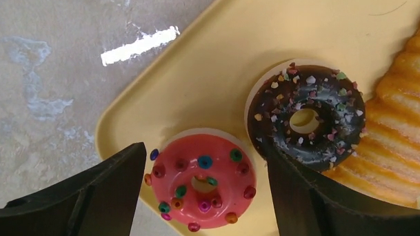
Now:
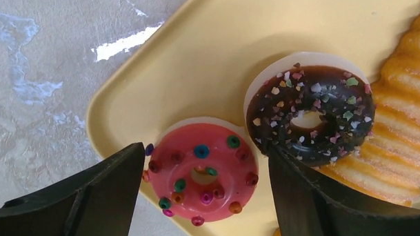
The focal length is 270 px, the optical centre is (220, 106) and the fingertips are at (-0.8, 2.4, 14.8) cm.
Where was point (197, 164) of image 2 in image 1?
[198, 173]
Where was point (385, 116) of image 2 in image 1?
[379, 133]
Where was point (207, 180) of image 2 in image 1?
[207, 189]
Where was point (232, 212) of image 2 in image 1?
[228, 222]
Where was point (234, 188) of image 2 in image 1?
[232, 199]
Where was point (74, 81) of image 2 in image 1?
[84, 99]
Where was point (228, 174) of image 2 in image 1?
[228, 186]
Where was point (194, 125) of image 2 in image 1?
[197, 136]
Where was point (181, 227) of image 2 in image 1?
[182, 235]
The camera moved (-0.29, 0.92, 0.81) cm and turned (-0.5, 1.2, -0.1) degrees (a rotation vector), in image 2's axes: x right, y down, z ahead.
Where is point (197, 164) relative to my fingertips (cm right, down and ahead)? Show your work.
Same point in image 1: (198, 173)
Lens distortion: small
With the camera's turn undone = (198, 173) rotated by (0.5, -1.2, 0.1) degrees = (192, 171)
Parallax in y = 171 − 164 = 7 px, too small to triangulate
Depth ≈ 14.7 cm
Right of the camera = (x − centre x) × depth ÷ focal length = (197 − 220) × 14.7 ÷ 270 = -1.3 cm
Down from the camera = (y − centre y) × depth ÷ focal length = (164 − 106) × 14.7 ÷ 270 = 3.2 cm
Offset = (right, down, depth) − fingertips = (-1.3, 3.2, 14.7) − (-0.8, 2.4, 14.8) = (-0.5, 0.8, -0.1) cm
Between the fingers? yes
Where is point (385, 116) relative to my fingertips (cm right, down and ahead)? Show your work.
Same point in image 1: (379, 133)
Lens distortion: small
With the camera's turn undone = (379, 133) rotated by (0.5, -1.2, 0.1) degrees = (371, 131)
Parallax in y = 131 − 116 = 15 px
Pixels from centre = 131 − 106 = 25 px
Depth = (focal length × move down − pixels from centre × move ahead) ÷ parallax = (270 × 0.92 − 25 × 0.81) ÷ 15 = (248.4 − 20.25) ÷ 15 = 228.15 ÷ 15 = 15.2 cm
Right of the camera = (x − centre x) × depth ÷ focal length = (385 − 220) × 15.2 ÷ 270 = 9.3 cm
Down from the camera = (y − centre y) × depth ÷ focal length = (116 − 106) × 15.2 ÷ 270 = 0.6 cm
Offset = (right, down, depth) − fingertips = (9.3, 0.6, 15.2) − (-0.8, 2.4, 14.8) = (10.1, -1.8, 0.4) cm
Between the fingers? no
